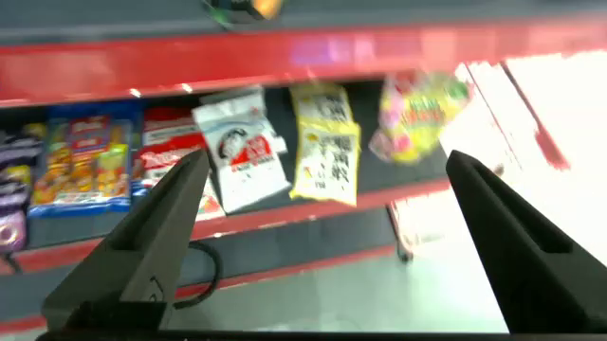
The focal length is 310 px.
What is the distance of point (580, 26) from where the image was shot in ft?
1.032

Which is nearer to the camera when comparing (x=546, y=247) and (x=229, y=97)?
(x=546, y=247)

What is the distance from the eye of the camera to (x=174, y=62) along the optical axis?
23.6 centimetres

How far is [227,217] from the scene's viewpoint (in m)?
0.599

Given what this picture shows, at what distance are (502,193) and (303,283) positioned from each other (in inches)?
37.65

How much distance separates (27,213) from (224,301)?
55.6 cm

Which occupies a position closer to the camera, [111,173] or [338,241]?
[111,173]

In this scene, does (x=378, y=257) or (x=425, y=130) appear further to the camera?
(x=378, y=257)

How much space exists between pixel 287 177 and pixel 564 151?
0.474 m

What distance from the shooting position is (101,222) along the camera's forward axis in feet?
1.841

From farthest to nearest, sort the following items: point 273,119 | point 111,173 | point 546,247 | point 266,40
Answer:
1. point 273,119
2. point 111,173
3. point 266,40
4. point 546,247

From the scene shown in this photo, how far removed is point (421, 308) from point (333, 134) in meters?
0.696

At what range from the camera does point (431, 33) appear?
0.277 metres

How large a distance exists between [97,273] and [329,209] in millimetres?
585

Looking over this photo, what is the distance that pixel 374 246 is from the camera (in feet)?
3.368

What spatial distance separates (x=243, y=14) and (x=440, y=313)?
109.2cm

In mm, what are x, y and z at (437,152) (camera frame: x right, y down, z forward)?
(310, -45, 729)

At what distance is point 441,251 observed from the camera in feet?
3.600

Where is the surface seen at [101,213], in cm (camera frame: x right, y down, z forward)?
(-36.5, 7.6, 56.5)

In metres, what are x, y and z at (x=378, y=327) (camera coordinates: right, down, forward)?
(0.234, 0.489, 0.985)

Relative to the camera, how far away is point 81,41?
217 mm

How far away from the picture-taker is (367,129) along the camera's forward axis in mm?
721

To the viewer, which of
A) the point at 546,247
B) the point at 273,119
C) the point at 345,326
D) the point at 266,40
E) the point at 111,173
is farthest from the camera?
the point at 345,326
